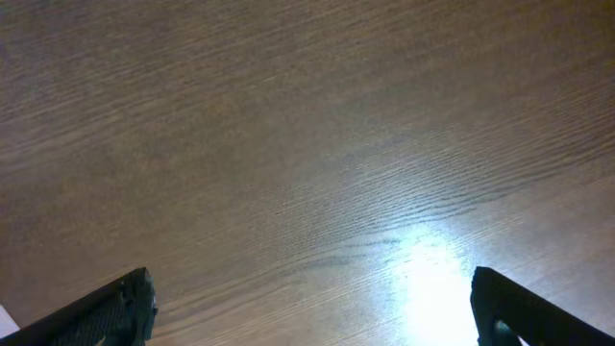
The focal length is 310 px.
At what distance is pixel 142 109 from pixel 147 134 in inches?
0.73

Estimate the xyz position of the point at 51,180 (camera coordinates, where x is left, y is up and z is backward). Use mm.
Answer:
(188, -6, -229)

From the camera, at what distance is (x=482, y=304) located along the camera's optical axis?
0.278ft

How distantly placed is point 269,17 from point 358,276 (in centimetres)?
22.7

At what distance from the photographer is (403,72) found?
0.830 feet

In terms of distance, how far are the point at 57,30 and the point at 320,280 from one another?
27.5cm

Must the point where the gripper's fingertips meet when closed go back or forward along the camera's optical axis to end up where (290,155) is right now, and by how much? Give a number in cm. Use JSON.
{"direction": "forward", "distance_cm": 15.7}

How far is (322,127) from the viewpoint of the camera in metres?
0.25

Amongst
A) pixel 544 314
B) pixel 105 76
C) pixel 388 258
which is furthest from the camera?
pixel 388 258

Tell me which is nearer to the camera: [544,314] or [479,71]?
[544,314]

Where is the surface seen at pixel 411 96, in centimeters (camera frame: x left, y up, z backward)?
(-8.9, 6.2, -25.8)

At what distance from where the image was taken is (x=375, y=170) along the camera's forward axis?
264 millimetres

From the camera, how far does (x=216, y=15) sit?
0.23m

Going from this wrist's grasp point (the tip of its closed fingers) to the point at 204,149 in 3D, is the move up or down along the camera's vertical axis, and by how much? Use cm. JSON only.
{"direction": "up", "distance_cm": 5.2}

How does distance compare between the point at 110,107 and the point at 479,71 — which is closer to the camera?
the point at 110,107

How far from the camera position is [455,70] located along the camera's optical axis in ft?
0.85

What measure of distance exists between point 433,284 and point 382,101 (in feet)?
0.58

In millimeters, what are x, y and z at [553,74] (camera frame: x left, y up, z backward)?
(-219, 86, -272)

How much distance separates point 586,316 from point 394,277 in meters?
0.23

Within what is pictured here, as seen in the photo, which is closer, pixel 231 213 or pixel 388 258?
pixel 231 213

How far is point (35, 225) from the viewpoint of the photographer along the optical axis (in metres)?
0.23

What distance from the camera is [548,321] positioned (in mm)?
62

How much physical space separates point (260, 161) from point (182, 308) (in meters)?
0.14

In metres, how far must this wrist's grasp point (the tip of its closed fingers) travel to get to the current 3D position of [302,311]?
0.20

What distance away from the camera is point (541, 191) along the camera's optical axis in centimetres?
29.2

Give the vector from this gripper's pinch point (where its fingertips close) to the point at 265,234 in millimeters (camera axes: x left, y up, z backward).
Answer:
(32, -17, -166)

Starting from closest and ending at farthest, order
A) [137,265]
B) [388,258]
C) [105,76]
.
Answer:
[105,76] < [137,265] < [388,258]
